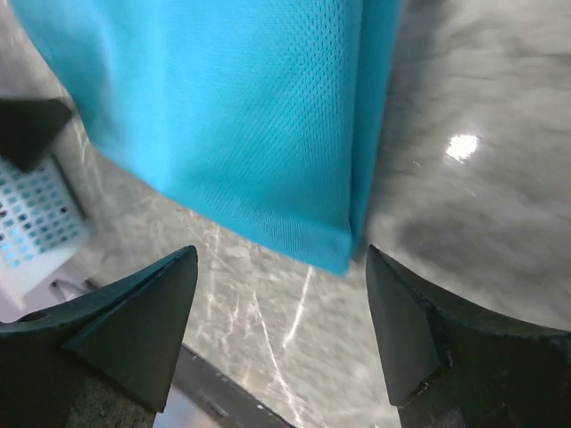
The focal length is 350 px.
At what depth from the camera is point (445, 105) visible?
0.385ft

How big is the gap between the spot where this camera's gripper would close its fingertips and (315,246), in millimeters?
23

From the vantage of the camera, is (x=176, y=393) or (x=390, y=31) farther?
(x=176, y=393)

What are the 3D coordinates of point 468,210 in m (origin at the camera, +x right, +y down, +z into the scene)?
(0.064, -0.001, 0.127)

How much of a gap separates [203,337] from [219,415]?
0.130m

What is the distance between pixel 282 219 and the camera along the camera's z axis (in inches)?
6.42

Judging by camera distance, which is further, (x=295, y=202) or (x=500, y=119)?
(x=295, y=202)

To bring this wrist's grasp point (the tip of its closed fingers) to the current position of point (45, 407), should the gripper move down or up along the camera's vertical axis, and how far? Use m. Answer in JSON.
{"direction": "down", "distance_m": 0.017}

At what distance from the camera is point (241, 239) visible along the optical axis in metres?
0.233

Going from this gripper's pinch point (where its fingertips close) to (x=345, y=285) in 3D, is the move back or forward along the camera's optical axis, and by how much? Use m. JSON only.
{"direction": "forward", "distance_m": 0.038}

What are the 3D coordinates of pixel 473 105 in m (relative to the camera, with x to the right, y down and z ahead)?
(0.058, -0.034, 0.112)

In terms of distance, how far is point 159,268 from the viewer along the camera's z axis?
11.3 centimetres

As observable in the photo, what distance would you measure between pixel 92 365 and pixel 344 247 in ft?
0.362

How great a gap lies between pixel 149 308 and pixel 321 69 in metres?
0.088

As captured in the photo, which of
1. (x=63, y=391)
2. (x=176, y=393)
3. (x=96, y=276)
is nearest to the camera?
(x=63, y=391)

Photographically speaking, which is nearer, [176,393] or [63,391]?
[63,391]

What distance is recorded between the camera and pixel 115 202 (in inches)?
13.99

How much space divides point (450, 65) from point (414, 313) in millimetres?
79

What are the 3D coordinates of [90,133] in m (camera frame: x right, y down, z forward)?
(-0.148, -0.058, 0.254)

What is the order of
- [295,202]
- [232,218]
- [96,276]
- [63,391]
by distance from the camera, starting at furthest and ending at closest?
[96,276] > [232,218] > [295,202] > [63,391]

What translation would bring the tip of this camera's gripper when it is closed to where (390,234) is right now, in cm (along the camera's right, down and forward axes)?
(4.8, -0.8, 0.5)

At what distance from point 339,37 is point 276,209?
0.080 m

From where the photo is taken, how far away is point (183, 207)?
0.266m

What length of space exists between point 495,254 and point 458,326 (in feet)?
0.243

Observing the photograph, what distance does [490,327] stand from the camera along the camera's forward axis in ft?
0.217

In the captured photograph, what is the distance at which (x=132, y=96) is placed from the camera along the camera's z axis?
18.8 cm

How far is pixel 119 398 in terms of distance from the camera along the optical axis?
8.4 cm
